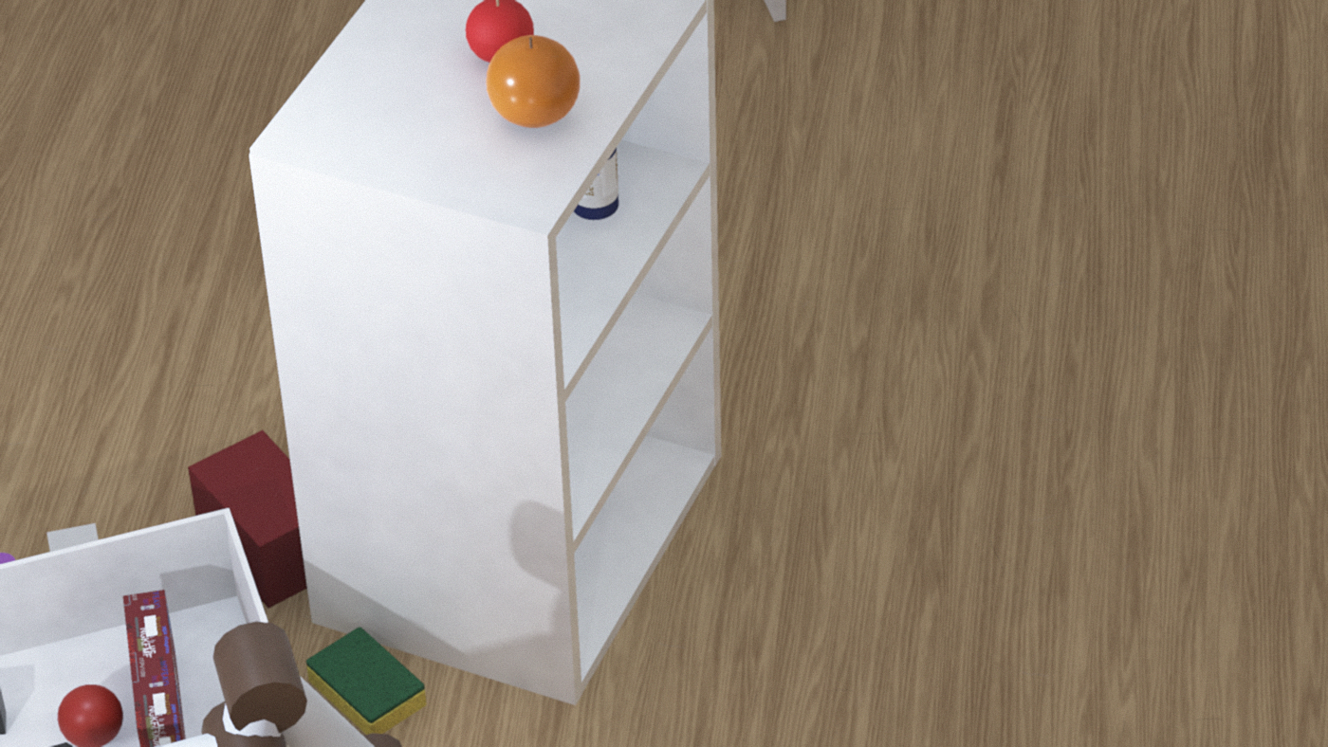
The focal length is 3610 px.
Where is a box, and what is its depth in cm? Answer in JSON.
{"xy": [256, 511], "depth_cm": 350.9}
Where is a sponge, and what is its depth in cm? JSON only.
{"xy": [366, 683], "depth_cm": 342.5}
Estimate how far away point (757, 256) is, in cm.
389.3
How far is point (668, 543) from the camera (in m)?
3.584
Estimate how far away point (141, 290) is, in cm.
387.6
